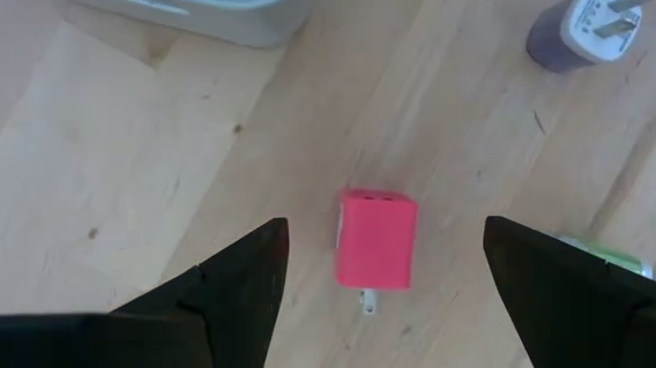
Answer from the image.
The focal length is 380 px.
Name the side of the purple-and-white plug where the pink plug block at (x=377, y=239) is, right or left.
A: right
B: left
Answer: B: left
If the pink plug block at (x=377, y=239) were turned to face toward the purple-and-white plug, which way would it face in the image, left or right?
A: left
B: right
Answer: B: right
